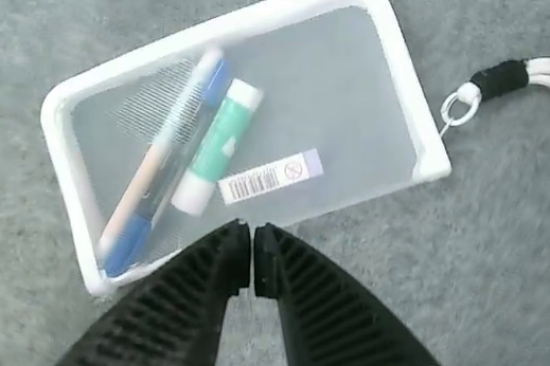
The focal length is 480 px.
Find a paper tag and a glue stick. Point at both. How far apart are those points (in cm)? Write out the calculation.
Paper tag: at (294, 169), depth ≈ 28.3 cm
Glue stick: at (209, 166), depth ≈ 28.0 cm
Offset across the image ≈ 4.9 cm
Depth offset = 28.3 - 28.0 = 0.3 cm
Distance = √(offset across the image² + depth offset²) = √(4.9² + 0.3²) = 4.9 cm
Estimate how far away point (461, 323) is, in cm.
28.1
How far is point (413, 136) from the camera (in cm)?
27.4
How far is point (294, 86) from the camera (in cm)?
28.1
